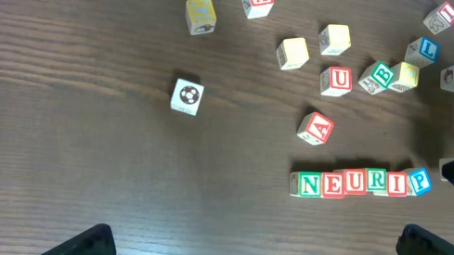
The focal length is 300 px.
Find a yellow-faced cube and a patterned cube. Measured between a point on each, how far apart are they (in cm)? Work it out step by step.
Yellow-faced cube: pixel (201, 15), depth ~ 35.4 cm
Patterned cube: pixel (317, 126), depth ~ 36.9 cm
Offset across the image ~ 19.1 cm
Depth offset = 36.9 - 35.4 = 1.5 cm
Straight-line distance = sqrt(offset across the image**2 + depth offset**2) = sqrt(19.1**2 + 1.5**2) = 19.2 cm
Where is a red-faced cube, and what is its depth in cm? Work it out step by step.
Position in the image: (337, 75)
Opposite edges: (320, 81), (351, 81)
Apparent size = 351 - 320 = 31 px
Real size ~ 3.9 cm
Depth = focal length * real size / apparent size = 300 * 3.9 / 31 = 37.7 cm
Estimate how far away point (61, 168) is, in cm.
32.1
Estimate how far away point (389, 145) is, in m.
0.427
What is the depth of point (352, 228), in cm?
39.5
